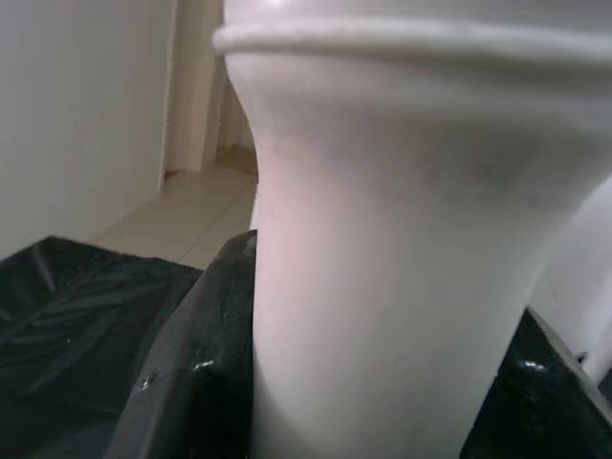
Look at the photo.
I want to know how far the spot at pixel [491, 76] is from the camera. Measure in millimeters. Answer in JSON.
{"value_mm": 47}
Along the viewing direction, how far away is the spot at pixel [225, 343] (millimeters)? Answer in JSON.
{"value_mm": 56}
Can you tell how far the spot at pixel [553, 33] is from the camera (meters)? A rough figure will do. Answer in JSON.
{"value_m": 0.05}
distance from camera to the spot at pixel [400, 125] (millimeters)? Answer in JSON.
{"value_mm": 52}
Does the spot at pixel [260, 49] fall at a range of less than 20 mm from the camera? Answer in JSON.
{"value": false}
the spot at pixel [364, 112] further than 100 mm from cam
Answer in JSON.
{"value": false}
